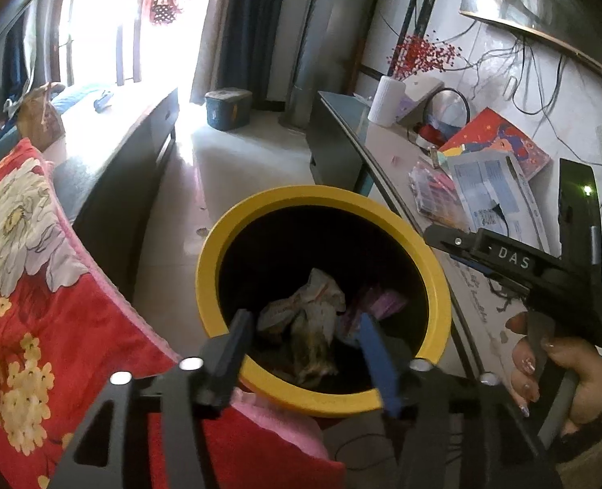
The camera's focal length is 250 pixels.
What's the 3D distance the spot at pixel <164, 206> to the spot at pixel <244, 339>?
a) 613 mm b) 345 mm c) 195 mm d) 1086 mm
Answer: d) 1086 mm
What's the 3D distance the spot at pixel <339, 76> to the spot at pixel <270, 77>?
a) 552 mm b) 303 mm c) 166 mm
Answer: a) 552 mm
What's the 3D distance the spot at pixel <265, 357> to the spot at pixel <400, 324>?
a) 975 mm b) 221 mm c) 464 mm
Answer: b) 221 mm
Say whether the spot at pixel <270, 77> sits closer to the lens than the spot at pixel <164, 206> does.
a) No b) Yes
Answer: a) No
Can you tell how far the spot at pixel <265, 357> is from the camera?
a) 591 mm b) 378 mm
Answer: b) 378 mm
